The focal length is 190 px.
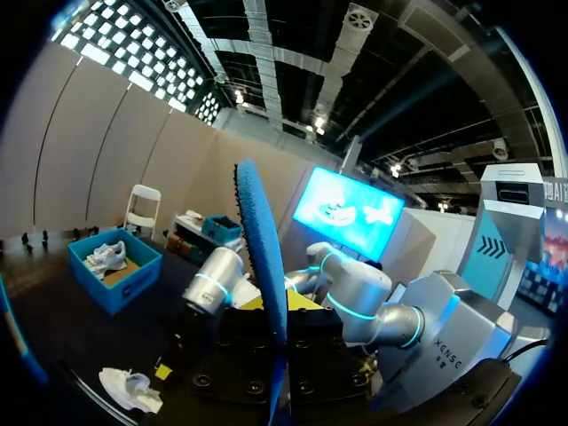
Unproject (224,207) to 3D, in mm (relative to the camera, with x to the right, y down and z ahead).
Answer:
(-801, -142, 2529)

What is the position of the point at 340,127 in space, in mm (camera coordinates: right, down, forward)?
(2145, -3345, 6179)

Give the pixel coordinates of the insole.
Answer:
[264, 257]

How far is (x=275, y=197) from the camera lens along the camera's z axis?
2.352 meters

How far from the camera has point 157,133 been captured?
184.6 centimetres

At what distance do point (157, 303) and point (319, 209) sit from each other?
1699 millimetres

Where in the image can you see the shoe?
(129,390)

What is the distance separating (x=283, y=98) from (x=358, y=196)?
5.759 meters

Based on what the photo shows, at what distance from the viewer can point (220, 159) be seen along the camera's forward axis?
2.548 metres

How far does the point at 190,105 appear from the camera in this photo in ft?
18.474

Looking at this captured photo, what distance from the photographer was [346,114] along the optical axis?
17.056 feet

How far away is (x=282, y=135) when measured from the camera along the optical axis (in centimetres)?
705.6

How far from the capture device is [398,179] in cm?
680.8

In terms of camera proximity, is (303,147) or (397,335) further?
(303,147)

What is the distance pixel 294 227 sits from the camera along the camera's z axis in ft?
7.530

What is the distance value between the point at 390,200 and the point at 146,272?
1.879 m

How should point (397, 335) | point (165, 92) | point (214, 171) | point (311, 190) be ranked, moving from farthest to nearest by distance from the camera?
point (165, 92)
point (214, 171)
point (311, 190)
point (397, 335)

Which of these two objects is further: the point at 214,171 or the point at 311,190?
the point at 214,171

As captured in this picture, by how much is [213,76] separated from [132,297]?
26.415ft
